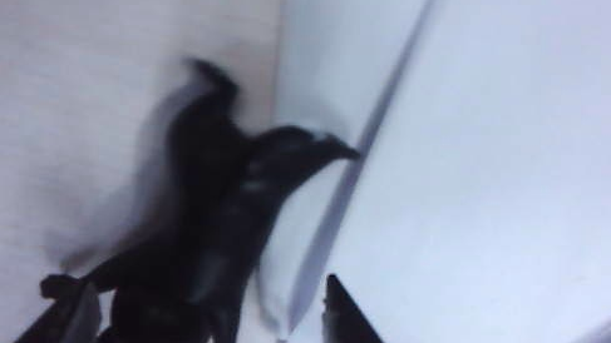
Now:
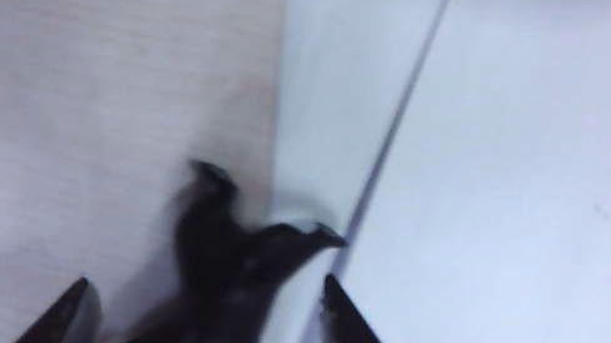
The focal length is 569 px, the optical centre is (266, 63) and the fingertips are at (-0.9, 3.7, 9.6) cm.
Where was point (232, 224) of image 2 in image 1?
[232, 128]
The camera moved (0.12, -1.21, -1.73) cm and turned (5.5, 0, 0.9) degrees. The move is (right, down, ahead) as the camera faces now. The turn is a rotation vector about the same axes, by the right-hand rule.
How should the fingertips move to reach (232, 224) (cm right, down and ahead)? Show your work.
Match in image 1: (232, 128)
Lens distortion: small
With the camera's turn undone = (232, 128) rotated by (-5.5, 0, -0.9) degrees = (233, 185)
Disparity in y = 185 - 224 = -39 px
Pixels from centre = 185 - 63 = 122 px
Depth = (focal length * move down - pixels from centre * move ahead) / disparity = (569 * (-1.21) - 122 * (-1.73)) / (-39) = (-688.49 - (-211.06)) / (-39) = -477.43 / (-39) = 12.2 cm
Right of the camera = (x - centre x) * depth / focal length = (232 - 266) * 12.2 / 569 = -0.7 cm
Down from the camera = (y - centre y) * depth / focal length = (224 - 63) * 12.2 / 569 = 3.5 cm
Offset = (right, down, depth) - fingertips = (-0.7, 3.5, 12.2) - (-0.9, 3.7, 9.6) = (0.2, -0.2, 2.6) cm
Between the fingers? no
